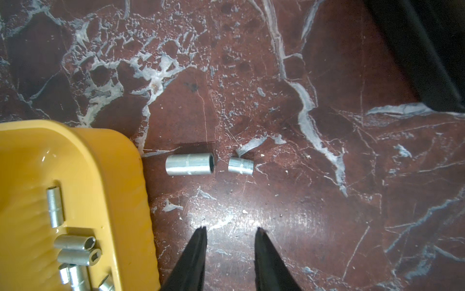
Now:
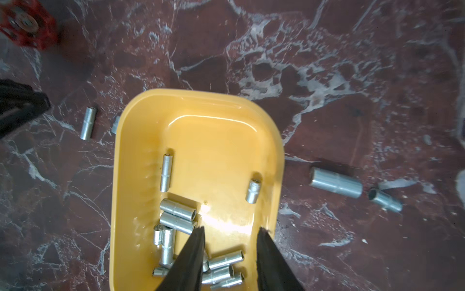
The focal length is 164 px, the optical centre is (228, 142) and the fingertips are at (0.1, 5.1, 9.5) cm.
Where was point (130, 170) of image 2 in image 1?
out of view
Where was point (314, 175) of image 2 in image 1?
[166, 165]
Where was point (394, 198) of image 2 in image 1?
[247, 160]
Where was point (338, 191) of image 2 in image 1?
[192, 173]
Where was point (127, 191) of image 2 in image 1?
out of view
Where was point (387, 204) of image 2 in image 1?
[240, 170]
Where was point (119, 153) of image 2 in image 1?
out of view
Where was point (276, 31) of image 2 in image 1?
[98, 31]
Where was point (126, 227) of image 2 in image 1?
out of view
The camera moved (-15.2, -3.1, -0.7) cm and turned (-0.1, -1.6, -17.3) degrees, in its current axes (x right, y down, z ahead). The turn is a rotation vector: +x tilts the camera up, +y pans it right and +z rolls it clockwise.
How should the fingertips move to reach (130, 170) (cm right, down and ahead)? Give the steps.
In image 1: out of view, so can't triangulate
Estimated depth: about 18.3 cm
Right of the camera: about -11.0 cm
Down from the camera: about 2.9 cm
Offset = (right, down, depth) - fingertips = (-11.0, 2.9, 18.3) - (0.1, 5.1, 9.5) = (-11.1, -2.2, 8.8) cm
Between the fingers? no
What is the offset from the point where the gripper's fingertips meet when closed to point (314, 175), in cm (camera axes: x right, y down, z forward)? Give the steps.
In image 1: (166, 165)
Lens distortion: small
With the camera's turn undone = (166, 165) rotated by (0.1, 1.6, 17.3) degrees = (167, 146)
Disparity in x = 167 - 314 = -147 px
Pixels from centre = 167 - 228 = -61 px
Depth = (focal length * move right - pixels from centre * move ahead) / disparity = (164 * (-15.2) - (-61) * (-0.7)) / (-147) = (-2492.8 - 42.7) / (-147) = -2535.5 / (-147) = 17.2 cm
Right of the camera: about 9.1 cm
Down from the camera: about 3.2 cm
Offset = (right, down, depth) - fingertips = (9.1, 3.2, 17.2) - (0.1, 5.1, 9.5) = (9.0, -1.9, 7.7) cm
Between the fingers? no
